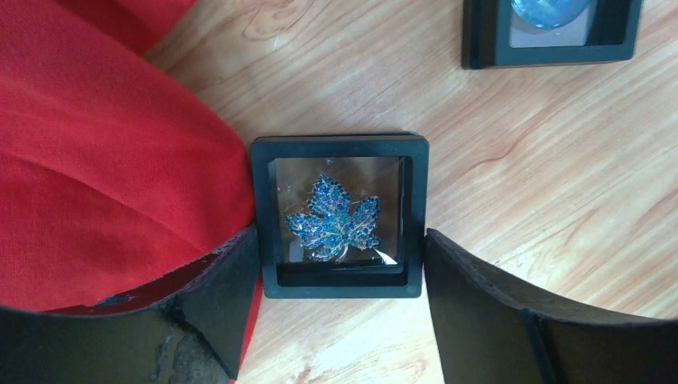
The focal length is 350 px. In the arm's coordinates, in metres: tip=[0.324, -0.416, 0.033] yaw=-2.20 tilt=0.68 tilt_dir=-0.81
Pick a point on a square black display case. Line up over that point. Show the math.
Square black display case: at (342, 282)
Spot straight below the gripper: (342, 235)
Error right in the picture ≈ 0.000 m
Error up in the picture ≈ -0.020 m
Picture right, in the arm's axes = (cos(yaw), sin(yaw)) = (cos(-2.20), sin(-2.20)) = (-0.589, -0.808)
Picture up, in the arm's axes = (-sin(yaw), cos(yaw)) = (0.808, -0.589)
Move = error right * picture right + error up * picture up = 0.000 * (-0.589, -0.808) + (-0.020) * (0.808, -0.589) = (-0.016, 0.012) m
New position = tip + move = (0.324, -0.416) + (-0.016, 0.012) = (0.308, -0.404) m
Length of the move = sqrt((-0.016)^2 + 0.012^2) = 0.02000 m
Lined up before the move (within 0.02 m)? 0.02000 >= 0.02, so no
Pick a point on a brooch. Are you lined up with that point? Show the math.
Brooch: at (336, 218)
Spot straight below the gripper: (342, 235)
Error right in the picture ≈ -0.002 m
Error up in the picture ≈ 0.008 m
Picture right, in the arm's axes = (cos(yaw), sin(yaw)) = (cos(-2.20), sin(-2.20)) = (-0.589, -0.808)
Picture up, in the arm's axes = (-sin(yaw), cos(yaw)) = (0.808, -0.589)
Move = error right * picture right + error up * picture up = -0.002 * (-0.589, -0.808) + 0.008 * (0.808, -0.589) = (0.008, -0.003) m
New position = tip + move = (0.324, -0.416) + (0.008, -0.003) = (0.332, -0.419) m
Length of the move = sqrt(0.008^2 + (-0.003)^2) = 0.009 m
Lined up (within 0.02 m)? 0.009 < 0.02, so yes
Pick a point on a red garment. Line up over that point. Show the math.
Red garment: at (96, 160)
Spot straight below the gripper: (342, 235)
Error right in the picture ≈ -0.091 m
Error up in the picture ≈ 0.034 m
Picture right, in the arm's axes = (cos(yaw), sin(yaw)) = (cos(-2.20), sin(-2.20)) = (-0.589, -0.808)
Picture up, in the arm's axes = (-sin(yaw), cos(yaw)) = (0.808, -0.589)
Move = error right * picture right + error up * picture up = -0.091 * (-0.589, -0.808) + 0.034 * (0.808, -0.589) = (0.081, 0.054) m
New position = tip + move = (0.324, -0.416) + (0.081, 0.054) = (0.405, -0.362) m
Length of the move = sqrt(0.081^2 + 0.054^2) = 0.097 m
Lined up before the move (within 0.02 m)? 0.097 >= 0.02, so no
